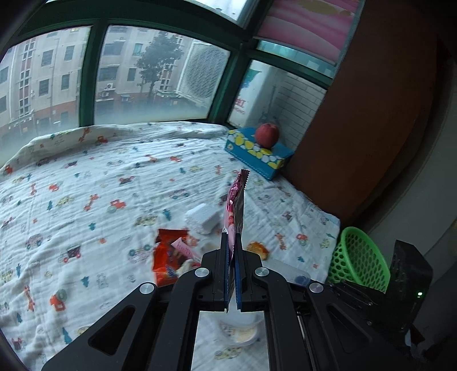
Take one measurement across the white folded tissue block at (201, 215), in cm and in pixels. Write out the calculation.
Real size ~ 6.3 cm
Edge pixels: (196, 206), (211, 232)
Apparent size = sqrt((211 - 196)**2 + (232 - 206)**2) = 30 px
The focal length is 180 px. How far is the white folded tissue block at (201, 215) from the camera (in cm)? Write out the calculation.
Distance from the camera = focal length * real size / apparent size = 180 * 6.3 / 30 = 37.8 cm
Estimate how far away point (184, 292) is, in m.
0.07
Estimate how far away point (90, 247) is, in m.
0.23
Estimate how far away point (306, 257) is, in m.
0.37
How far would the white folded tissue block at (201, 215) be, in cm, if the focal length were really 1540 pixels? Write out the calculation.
Distance from the camera = focal length * real size / apparent size = 1540 * 6.3 / 30 = 323.4 cm
